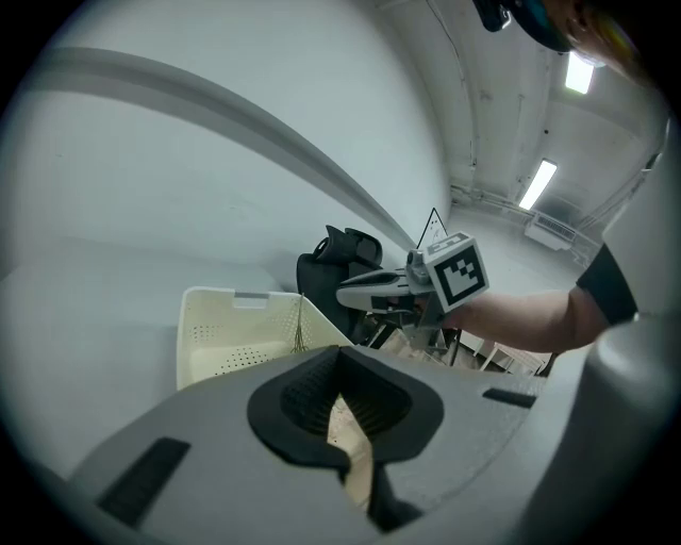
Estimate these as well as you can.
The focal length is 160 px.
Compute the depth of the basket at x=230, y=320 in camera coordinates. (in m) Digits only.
0.278

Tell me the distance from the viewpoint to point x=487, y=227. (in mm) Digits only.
3115

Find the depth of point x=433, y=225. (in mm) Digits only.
1563

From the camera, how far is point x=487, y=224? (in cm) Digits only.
311.2

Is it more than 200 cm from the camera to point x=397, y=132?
no

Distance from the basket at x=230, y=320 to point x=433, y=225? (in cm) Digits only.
186.5

